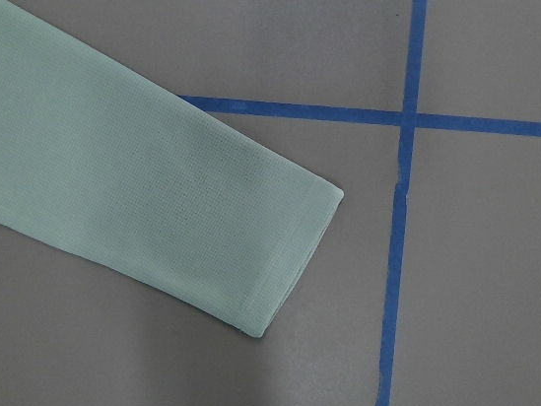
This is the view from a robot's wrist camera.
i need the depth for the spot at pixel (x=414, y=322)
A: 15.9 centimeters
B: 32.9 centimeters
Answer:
B
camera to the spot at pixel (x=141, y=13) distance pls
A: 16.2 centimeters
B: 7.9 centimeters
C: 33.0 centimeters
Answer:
C
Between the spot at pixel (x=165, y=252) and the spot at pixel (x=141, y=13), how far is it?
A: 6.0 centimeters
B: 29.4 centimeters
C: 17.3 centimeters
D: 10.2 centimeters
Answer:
C
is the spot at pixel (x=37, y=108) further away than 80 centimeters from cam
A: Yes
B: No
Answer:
B
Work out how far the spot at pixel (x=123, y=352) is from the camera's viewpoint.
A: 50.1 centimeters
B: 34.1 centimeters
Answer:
B
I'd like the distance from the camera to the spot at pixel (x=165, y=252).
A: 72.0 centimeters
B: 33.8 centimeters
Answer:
B
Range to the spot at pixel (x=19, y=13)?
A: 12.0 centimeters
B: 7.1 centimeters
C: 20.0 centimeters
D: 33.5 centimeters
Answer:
D
